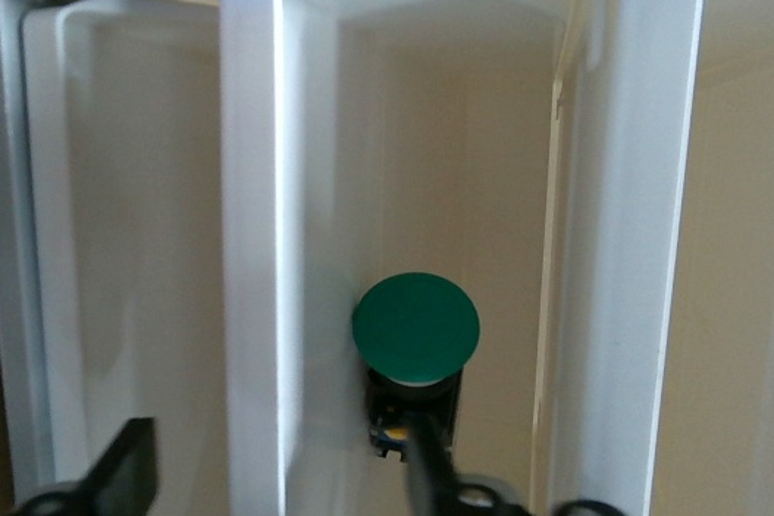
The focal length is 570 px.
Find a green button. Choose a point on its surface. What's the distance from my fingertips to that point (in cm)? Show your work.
Where the fingertips would meet: at (283, 439), depth ≈ 16.4 cm
Green button: at (417, 324), depth ≈ 17.3 cm
Forward = object depth - fingertip depth = 17.3 - 16.4 = 0.9 cm
Right of the fingertips ≈ 4.0 cm
Down from the fingertips ≈ -3.2 cm
Straight-line distance = sqrt(forward^2 + right^2 + down^2) = sqrt(0.9^2 + 4.0^2 + (-3.2)^2) = 5.2 cm
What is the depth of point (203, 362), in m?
0.20
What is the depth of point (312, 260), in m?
0.13
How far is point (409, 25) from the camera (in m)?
0.15
